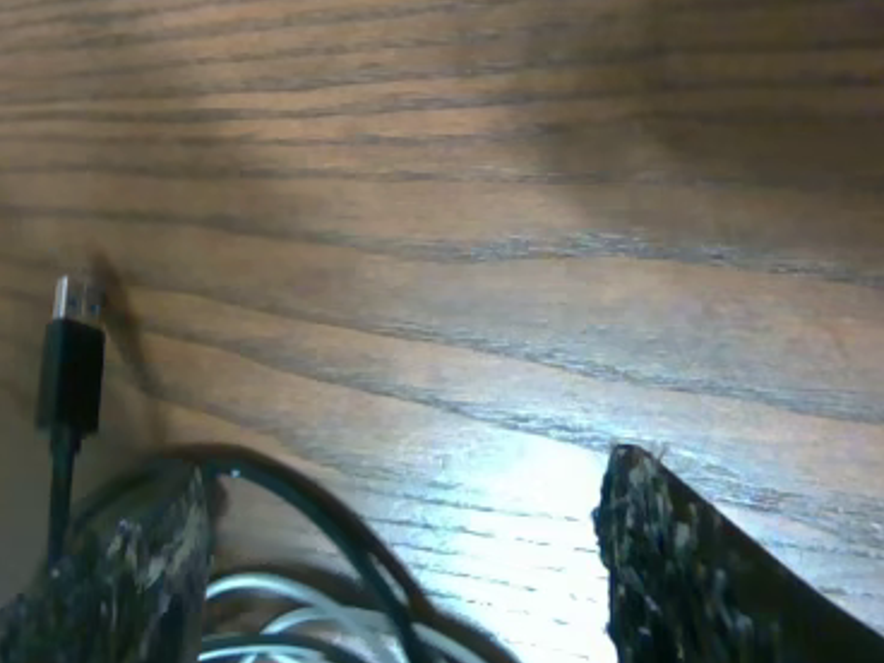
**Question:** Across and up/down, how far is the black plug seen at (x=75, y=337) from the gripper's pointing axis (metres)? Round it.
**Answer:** left: 0.08 and down: 0.03

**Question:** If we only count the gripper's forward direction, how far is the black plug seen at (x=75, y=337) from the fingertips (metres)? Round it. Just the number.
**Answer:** 0.10

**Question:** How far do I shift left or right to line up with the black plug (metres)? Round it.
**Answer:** left: 0.08

